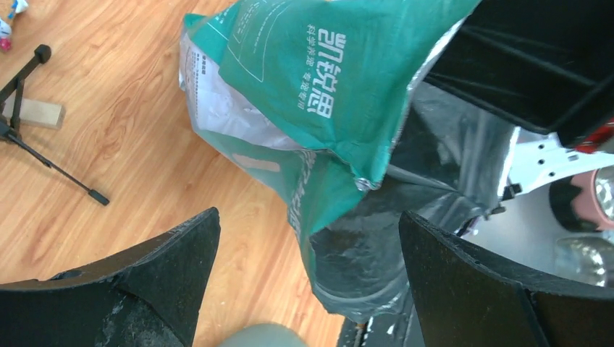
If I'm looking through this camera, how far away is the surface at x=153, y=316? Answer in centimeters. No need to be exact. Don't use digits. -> eight centimetres
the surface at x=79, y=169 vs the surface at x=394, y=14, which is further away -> the surface at x=79, y=169
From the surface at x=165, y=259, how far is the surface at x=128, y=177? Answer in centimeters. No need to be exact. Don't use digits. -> thirty-three centimetres
